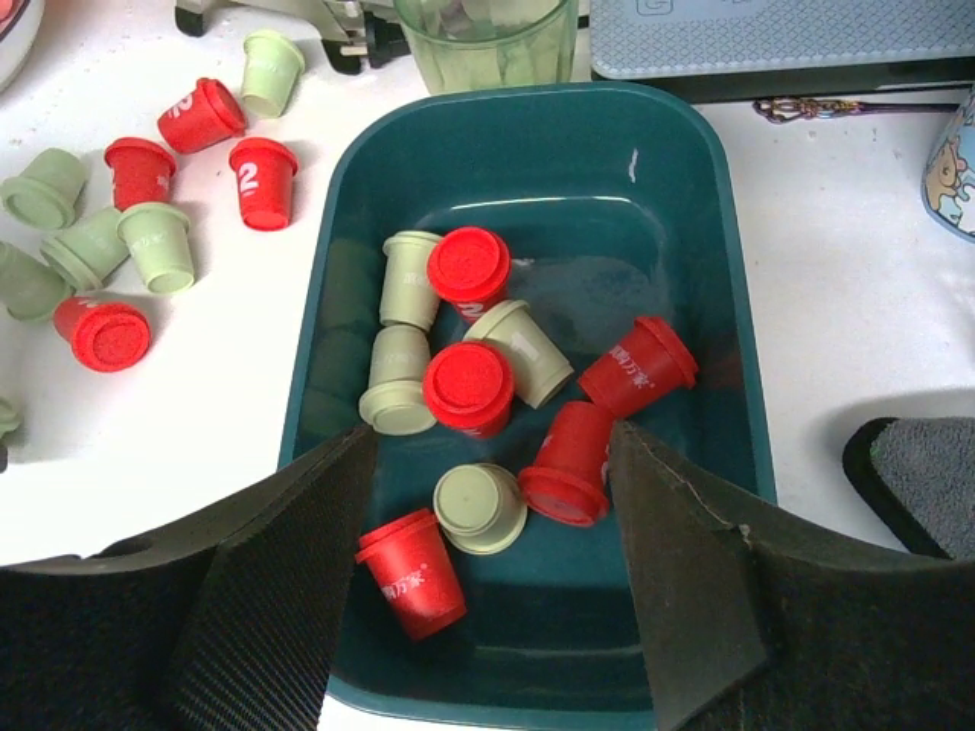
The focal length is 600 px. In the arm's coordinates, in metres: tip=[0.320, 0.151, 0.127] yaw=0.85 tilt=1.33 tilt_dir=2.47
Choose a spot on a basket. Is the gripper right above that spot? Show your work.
Basket: pixel (572, 183)
Where the gripper would land: (518, 517)
Offset right in the image ≈ 0.029 m
Offset up in the image ≈ 0.167 m
Image right, in the arm's axes = (cos(yaw), sin(yaw)) = (cos(0.85), sin(0.85)) = (0.660, 0.751)
Image up, in the arm's axes = (-sin(yaw), cos(yaw)) = (-0.751, 0.660)
Move = offset right · image right + offset up · image up = 0.029 · (0.660, 0.751) + 0.167 · (-0.751, 0.660) = (-0.106, 0.132) m
New position = tip + move = (0.320, 0.151) + (-0.106, 0.132) = (0.214, 0.283) m
Distance to move = √((-0.106)² + 0.132²) = 0.169 m
Lined up (within 0.02 m)? 0.169 ≥ 0.02, so no
